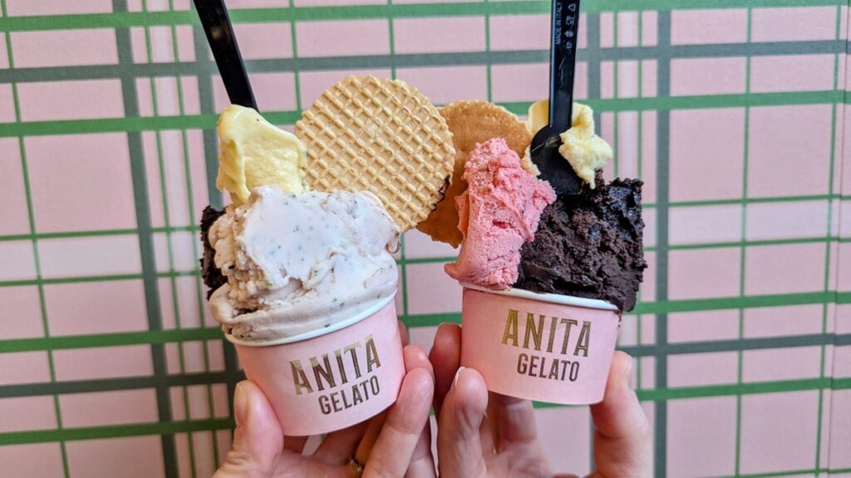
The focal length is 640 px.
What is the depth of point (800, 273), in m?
0.461
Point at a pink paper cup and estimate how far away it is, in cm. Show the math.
Location: (330, 372)
Endpoints: (263, 390), (400, 351)
Span in the image = √((400 - 263)² + (390 - 351)²) = 142 px
Physical span ≈ 6.7 cm
Depth = focal length × physical span / span in the image = 640 × 6.7 / 142 = 30.2 cm
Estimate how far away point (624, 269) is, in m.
0.314
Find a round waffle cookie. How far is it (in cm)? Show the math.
Location: (379, 144)
Endpoints: (312, 105), (445, 185)
Span in the image = √((445 - 312)² + (185 - 105)²) = 155 px
Physical span ≈ 7.9 cm
Depth = focal length × physical span / span in the image = 640 × 7.9 / 155 = 32.6 cm
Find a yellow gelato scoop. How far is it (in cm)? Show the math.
Location: (257, 155)
Endpoints: (216, 126), (307, 190)
Span in the image = √((307 - 216)² + (190 - 126)²) = 111 px
Physical span ≈ 5.3 cm
Depth = focal length × physical span / span in the image = 640 × 5.3 / 111 = 30.6 cm
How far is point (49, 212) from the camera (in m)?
0.421
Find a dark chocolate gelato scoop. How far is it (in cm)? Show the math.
Location: (589, 246)
Endpoints: (529, 290), (641, 184)
Span in the image = √((641 - 529)² + (290 - 184)²) = 154 px
Physical span ≈ 7.5 cm
Depth = focal length × physical span / span in the image = 640 × 7.5 / 154 = 31.2 cm
